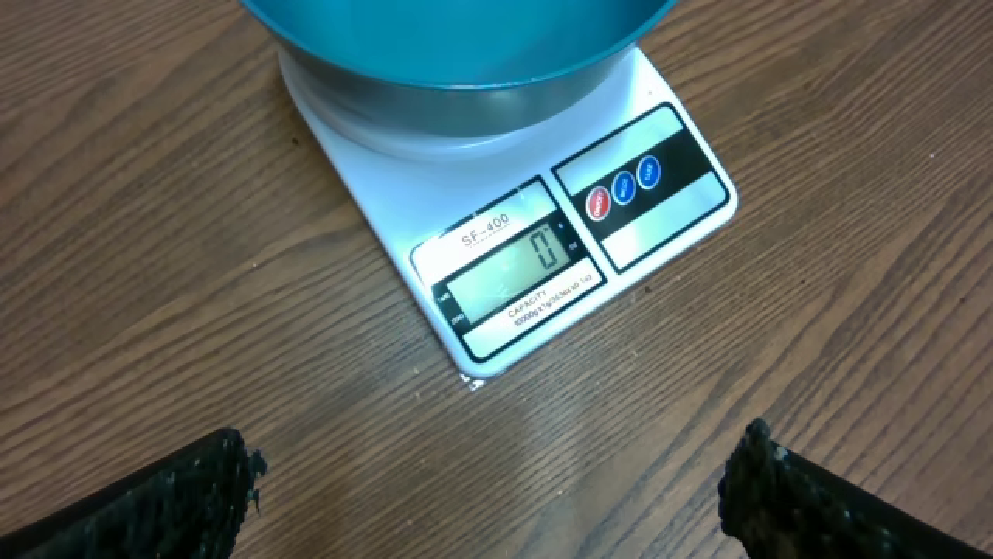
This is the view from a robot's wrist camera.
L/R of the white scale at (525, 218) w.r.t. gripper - Right
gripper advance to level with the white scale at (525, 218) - 14 centimeters
